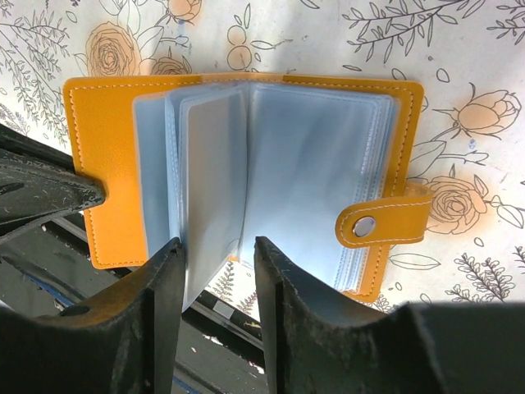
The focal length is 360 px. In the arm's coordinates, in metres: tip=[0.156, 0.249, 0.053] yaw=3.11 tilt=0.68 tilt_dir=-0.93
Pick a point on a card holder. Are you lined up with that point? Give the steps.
Card holder: at (108, 149)
Where the gripper would land, going straight down: (256, 211)
Offset right in the picture ~ -0.052 m
Offset up in the picture ~ 0.036 m
Picture right, in the arm's axes = (cos(yaw), sin(yaw)) = (cos(3.11), sin(3.11)) = (-1.000, 0.032)
Picture up, in the arm's axes = (-sin(yaw), cos(yaw)) = (-0.032, -1.000)
Move = offset right * picture right + offset up * picture up = -0.052 * (-1.000, 0.032) + 0.036 * (-0.032, -1.000) = (0.051, -0.038) m
Goal = tip + move = (0.156, 0.249) + (0.051, -0.038) = (0.207, 0.211) m
Length of the move = sqrt(0.051**2 + (-0.038)**2) = 0.064 m
Lined up (within 0.02 m)? 0.064 >= 0.02, so no
